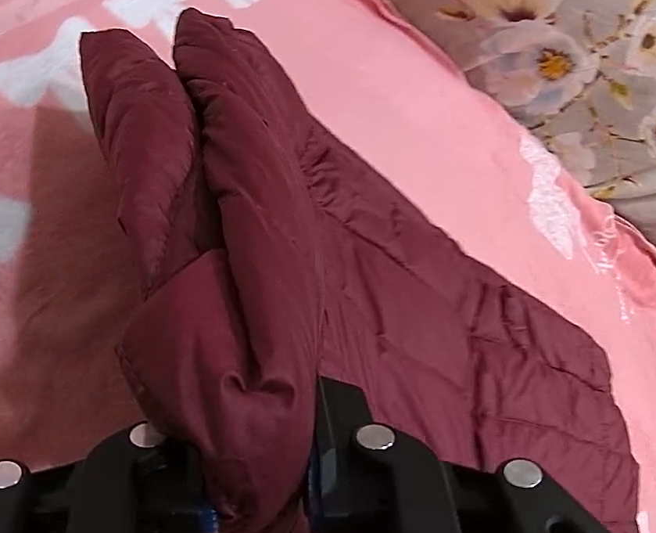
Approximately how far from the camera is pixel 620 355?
63.8cm

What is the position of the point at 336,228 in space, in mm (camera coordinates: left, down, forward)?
(-5, -23, 291)

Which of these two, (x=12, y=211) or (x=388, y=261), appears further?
(x=388, y=261)

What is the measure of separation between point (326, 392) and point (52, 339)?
0.15 m

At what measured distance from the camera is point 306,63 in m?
0.50

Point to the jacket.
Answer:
(256,258)

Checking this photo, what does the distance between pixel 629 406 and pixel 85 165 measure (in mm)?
713

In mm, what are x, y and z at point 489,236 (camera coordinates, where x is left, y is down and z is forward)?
(-188, -31, 539)

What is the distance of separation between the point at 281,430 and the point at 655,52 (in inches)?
35.88

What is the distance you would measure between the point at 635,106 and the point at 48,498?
0.99 metres

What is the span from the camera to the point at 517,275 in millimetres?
532

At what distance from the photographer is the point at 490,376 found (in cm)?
31.8

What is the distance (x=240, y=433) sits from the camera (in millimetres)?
77

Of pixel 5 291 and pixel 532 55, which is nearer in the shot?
pixel 5 291

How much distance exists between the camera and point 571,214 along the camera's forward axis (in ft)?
2.70

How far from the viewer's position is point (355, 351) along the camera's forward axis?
0.798 feet

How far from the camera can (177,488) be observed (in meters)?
0.07

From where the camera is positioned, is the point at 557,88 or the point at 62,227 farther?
the point at 557,88
